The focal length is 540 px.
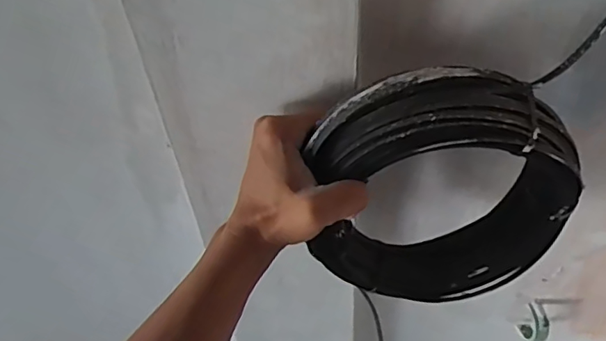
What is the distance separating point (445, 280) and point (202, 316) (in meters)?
0.202

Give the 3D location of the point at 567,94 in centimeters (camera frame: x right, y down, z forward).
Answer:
(19.6, -5.6, 39.9)

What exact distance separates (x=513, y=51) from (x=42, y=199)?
0.541m

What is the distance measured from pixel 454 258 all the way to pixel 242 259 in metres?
0.187

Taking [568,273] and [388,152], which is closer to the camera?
[388,152]

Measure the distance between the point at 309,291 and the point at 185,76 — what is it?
30.9 cm

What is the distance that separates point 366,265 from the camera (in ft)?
1.421

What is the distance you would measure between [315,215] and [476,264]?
176 millimetres

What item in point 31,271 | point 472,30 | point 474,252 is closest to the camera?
point 472,30

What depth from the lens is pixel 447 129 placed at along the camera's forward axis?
0.325 metres

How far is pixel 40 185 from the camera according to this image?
1.993 ft

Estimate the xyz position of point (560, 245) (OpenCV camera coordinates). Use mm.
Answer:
(265, 77, 557)

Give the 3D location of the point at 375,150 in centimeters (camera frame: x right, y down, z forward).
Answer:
(4.5, -1.2, 33.5)

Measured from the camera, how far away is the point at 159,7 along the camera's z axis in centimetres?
34.6

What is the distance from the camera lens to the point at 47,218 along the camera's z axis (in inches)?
27.20

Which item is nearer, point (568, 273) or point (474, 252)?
point (474, 252)

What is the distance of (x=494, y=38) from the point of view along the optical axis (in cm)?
38.3

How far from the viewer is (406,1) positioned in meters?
0.368

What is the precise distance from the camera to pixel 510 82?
34.4 cm

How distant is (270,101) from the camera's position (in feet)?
1.279

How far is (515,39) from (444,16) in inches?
2.16

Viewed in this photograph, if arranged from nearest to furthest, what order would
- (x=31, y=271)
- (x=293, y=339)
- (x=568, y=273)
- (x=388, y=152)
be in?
(x=388, y=152)
(x=568, y=273)
(x=293, y=339)
(x=31, y=271)
